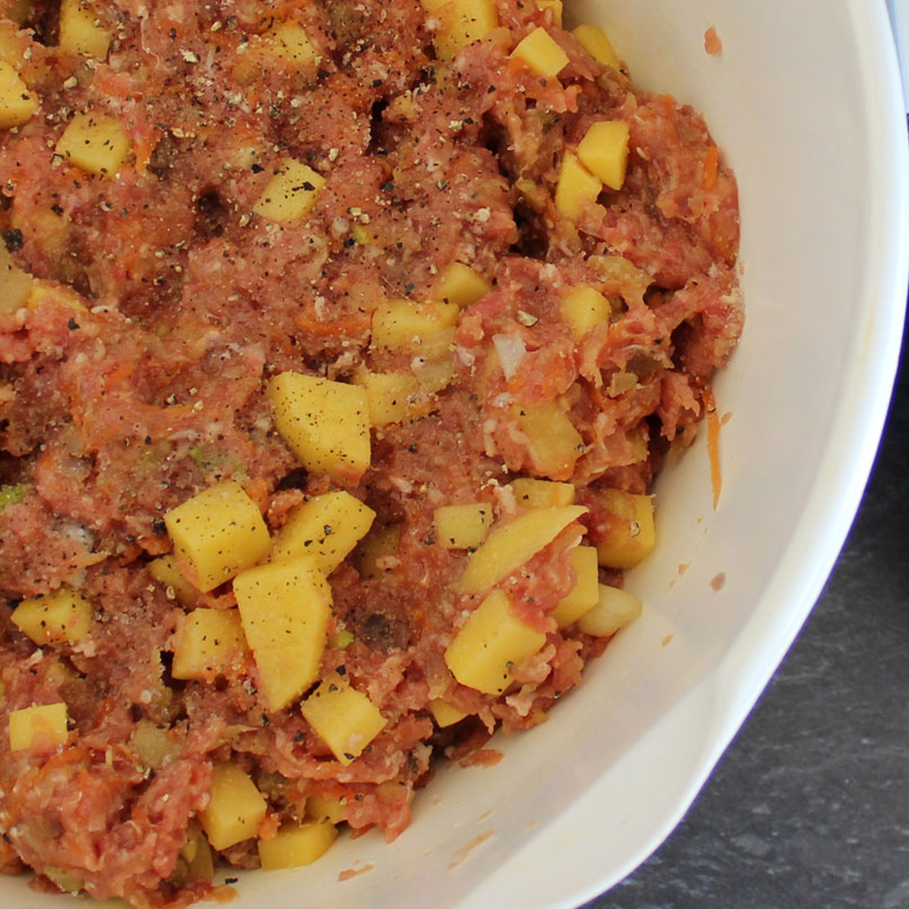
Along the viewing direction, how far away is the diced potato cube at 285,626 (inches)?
14.4 inches.
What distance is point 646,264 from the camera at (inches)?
15.1 inches.
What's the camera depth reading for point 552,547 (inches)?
14.4 inches.
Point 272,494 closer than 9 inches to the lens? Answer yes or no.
No.
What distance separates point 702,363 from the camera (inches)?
15.3 inches.
